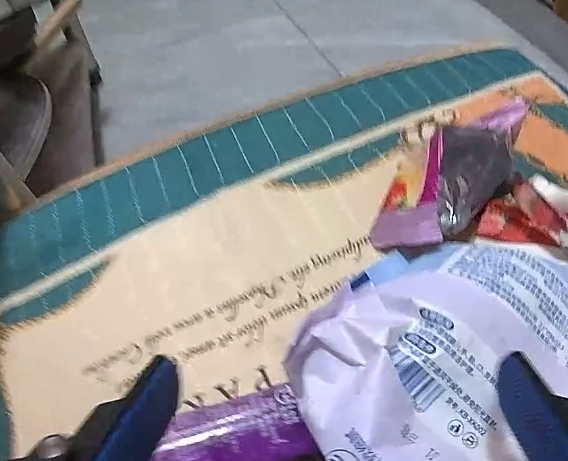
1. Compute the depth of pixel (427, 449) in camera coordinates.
approximately 10.8 cm
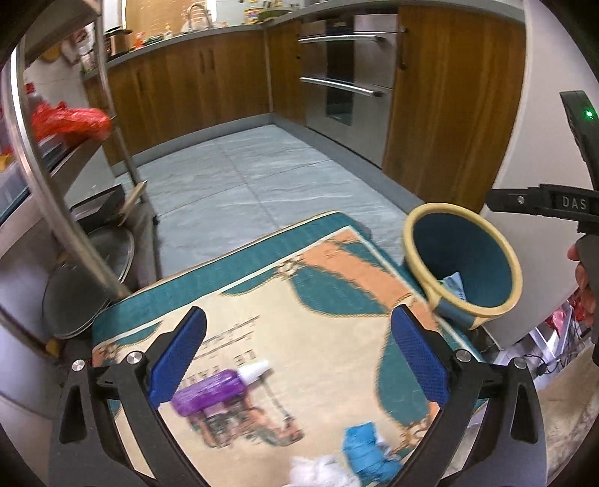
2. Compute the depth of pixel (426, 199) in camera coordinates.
approximately 66.0 cm
